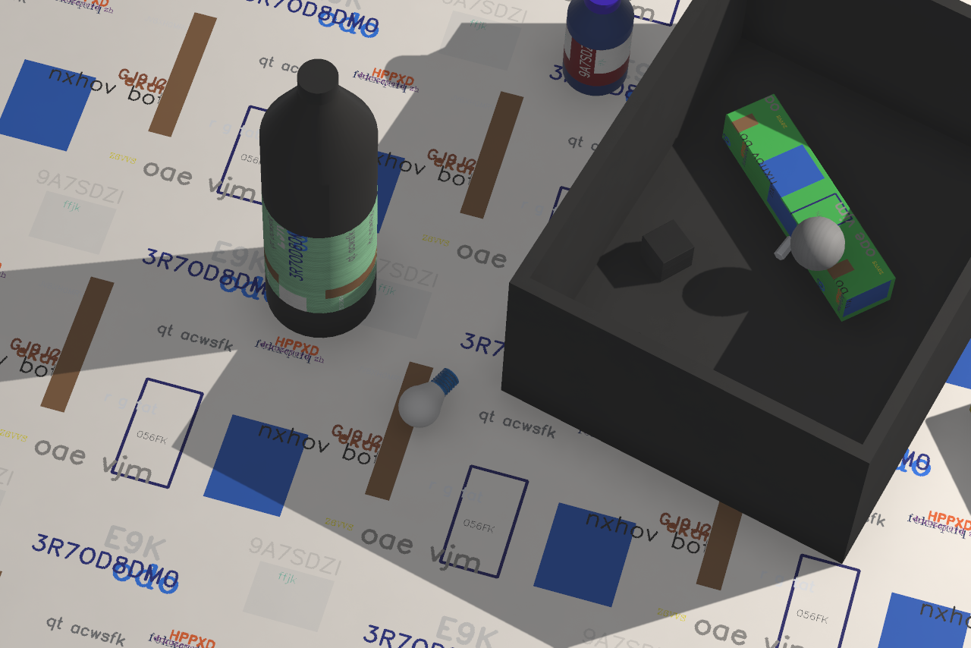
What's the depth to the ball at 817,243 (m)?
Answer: 2.8 meters.
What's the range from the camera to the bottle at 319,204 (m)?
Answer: 2.7 meters.
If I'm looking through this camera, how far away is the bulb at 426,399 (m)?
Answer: 2.8 meters.
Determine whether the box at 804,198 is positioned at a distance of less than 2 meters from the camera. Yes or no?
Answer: No.
